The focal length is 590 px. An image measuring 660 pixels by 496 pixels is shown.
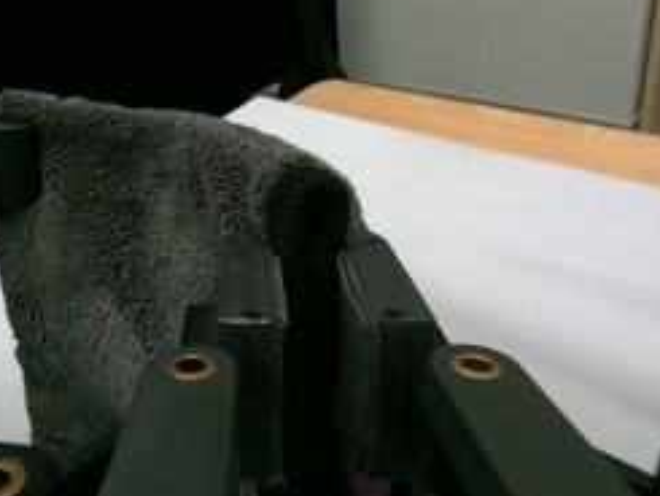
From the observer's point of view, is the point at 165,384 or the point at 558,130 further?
the point at 558,130

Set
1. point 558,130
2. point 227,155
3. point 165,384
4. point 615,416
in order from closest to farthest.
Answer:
point 165,384 → point 227,155 → point 615,416 → point 558,130

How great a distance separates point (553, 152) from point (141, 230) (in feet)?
1.336

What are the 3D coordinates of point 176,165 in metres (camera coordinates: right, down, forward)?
(-0.036, -0.019, 0.135)

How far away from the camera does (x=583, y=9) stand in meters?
1.338

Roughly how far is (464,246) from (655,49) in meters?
1.193

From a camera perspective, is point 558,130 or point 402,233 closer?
point 402,233

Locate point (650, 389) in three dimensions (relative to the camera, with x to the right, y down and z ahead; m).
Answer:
(0.144, 0.064, 0.288)

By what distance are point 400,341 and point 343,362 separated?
0.016 meters

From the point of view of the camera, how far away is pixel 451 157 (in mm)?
472

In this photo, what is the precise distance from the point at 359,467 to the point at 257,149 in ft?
0.197

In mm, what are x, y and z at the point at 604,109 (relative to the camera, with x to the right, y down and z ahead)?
(629, -324, 1444)

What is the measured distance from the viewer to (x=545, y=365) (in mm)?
306

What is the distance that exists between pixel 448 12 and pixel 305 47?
1.202 ft

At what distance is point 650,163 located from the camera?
0.450 m

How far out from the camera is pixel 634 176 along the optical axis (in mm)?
441

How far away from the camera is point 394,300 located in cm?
8.4

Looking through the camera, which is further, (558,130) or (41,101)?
(558,130)

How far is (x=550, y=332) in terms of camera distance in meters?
0.322

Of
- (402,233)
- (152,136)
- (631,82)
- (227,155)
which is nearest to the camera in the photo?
(227,155)

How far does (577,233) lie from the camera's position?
37.9 centimetres

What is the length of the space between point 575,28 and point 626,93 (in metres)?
0.186

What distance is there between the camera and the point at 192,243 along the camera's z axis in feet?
0.422
